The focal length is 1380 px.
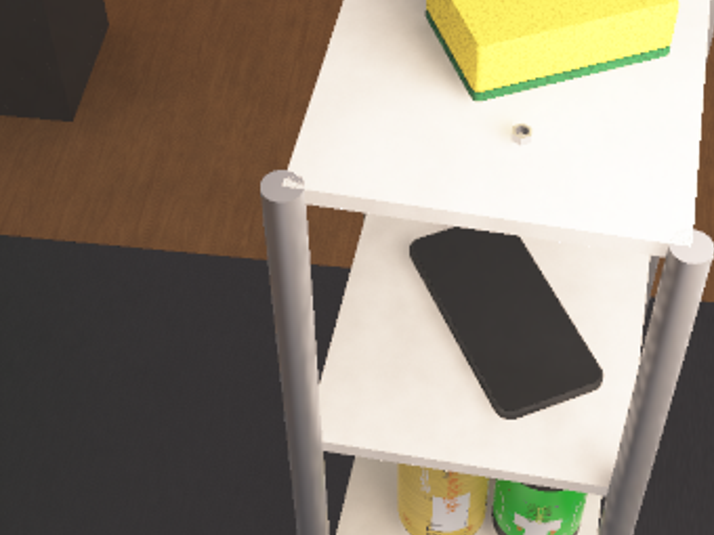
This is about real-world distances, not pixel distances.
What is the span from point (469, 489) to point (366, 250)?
18.6 cm

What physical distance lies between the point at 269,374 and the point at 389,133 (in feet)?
2.467

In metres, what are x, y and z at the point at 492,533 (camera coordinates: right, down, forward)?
(0.101, 0.199, 1.016)

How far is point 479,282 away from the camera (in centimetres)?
87.9

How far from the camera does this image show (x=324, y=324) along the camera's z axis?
1432mm

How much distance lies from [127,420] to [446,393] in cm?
60.0

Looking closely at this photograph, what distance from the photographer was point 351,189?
64.5 centimetres

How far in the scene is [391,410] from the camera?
82.7cm

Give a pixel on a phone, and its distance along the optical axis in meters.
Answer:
[505, 319], 0.859 meters

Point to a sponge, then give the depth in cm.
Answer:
(549, 11), 67.0 cm

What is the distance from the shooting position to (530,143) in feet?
2.174

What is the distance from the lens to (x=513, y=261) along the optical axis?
0.889 meters

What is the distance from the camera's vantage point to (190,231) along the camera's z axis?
2745 millimetres

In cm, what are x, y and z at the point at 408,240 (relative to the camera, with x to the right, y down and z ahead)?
(3.4, -1.8, 91.3)

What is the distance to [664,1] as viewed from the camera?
675mm
